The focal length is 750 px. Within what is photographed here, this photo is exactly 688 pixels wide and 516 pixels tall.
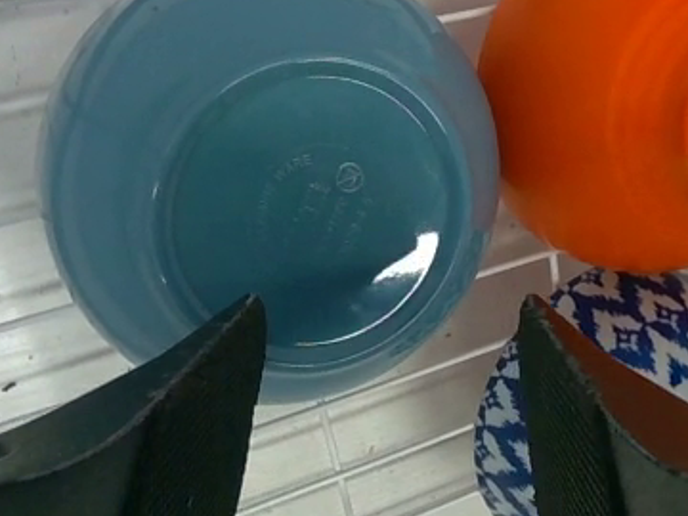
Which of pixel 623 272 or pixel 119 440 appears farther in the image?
pixel 623 272

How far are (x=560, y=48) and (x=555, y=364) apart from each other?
0.10 metres

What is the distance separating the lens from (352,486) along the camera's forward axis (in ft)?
0.97

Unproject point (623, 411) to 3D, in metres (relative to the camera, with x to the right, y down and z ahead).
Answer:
(0.033, 0.018, 0.087)

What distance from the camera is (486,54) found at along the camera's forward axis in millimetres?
199

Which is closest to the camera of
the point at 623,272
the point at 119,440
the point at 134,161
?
the point at 119,440

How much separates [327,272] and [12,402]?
5.45 inches

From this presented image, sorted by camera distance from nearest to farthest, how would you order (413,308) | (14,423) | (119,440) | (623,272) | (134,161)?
(119,440), (134,161), (413,308), (623,272), (14,423)

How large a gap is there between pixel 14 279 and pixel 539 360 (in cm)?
17.5

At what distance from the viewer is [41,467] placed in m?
0.08

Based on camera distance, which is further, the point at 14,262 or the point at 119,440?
the point at 14,262

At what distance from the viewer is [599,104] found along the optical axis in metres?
0.17

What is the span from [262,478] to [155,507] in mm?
195

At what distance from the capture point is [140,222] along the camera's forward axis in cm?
15.2

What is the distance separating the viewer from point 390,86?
0.16 m

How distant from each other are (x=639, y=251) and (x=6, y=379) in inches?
7.69

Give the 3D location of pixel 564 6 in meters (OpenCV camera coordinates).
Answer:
(0.055, -0.063, 0.179)

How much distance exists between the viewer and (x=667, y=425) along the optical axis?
82 mm

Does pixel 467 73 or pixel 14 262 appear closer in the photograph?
pixel 467 73

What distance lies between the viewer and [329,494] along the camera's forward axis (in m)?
0.29

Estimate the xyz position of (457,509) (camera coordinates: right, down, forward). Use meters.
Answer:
(0.048, 0.105, 0.313)

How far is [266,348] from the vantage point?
16.6 cm

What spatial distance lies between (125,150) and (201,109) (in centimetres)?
1.7
